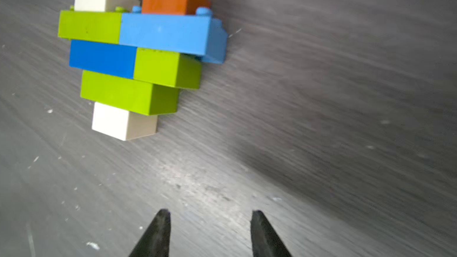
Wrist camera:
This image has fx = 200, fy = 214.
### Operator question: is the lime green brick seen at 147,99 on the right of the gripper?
no

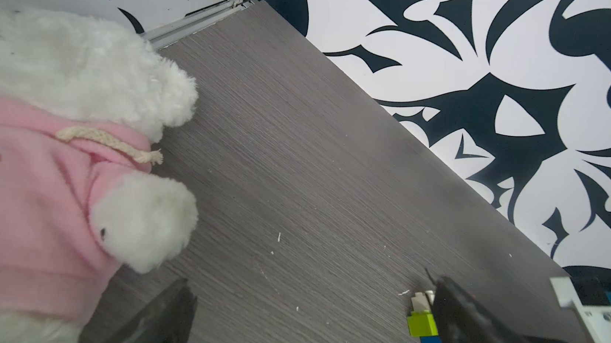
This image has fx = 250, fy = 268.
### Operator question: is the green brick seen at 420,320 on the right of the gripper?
yes

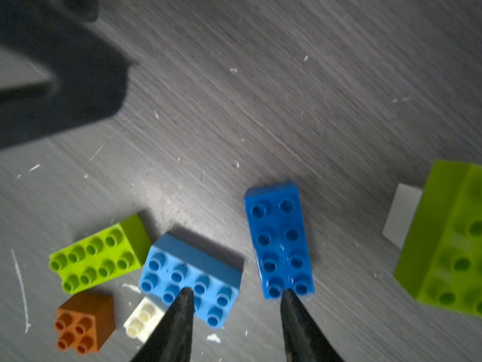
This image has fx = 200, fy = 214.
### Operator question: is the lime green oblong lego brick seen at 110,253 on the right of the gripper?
no

